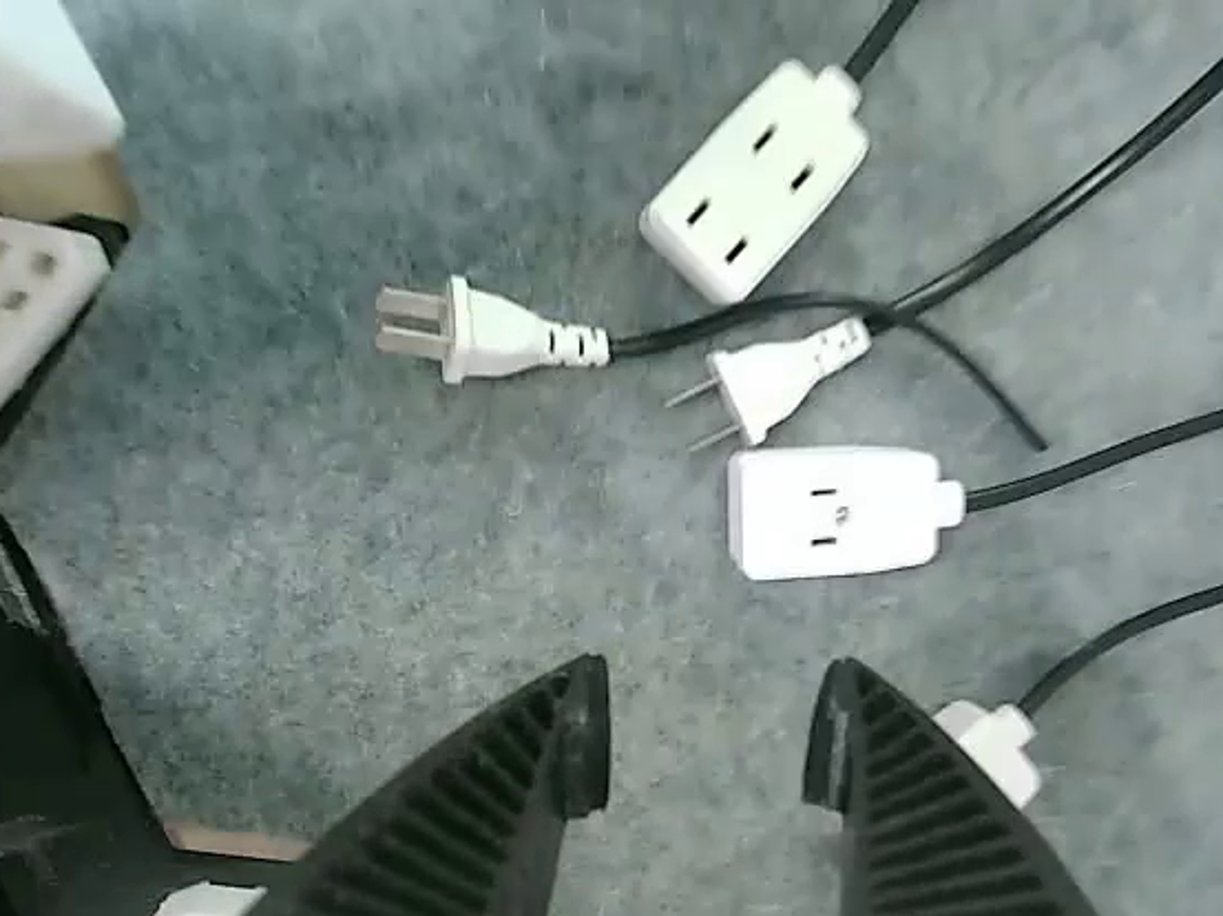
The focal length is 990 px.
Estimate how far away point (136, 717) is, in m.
0.244
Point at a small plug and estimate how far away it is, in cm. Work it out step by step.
Location: (768, 377)
Edges: (743, 347), (795, 407)
Span in pixels = √((795 - 743)² + (407 - 347)²) = 79 px
Real span ≈ 1.9 cm
Distance from the camera = focal length · real span / span in pixels = 990 · 1.9 / 79 = 23.8 cm
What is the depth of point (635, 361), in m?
0.246
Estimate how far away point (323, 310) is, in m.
0.234
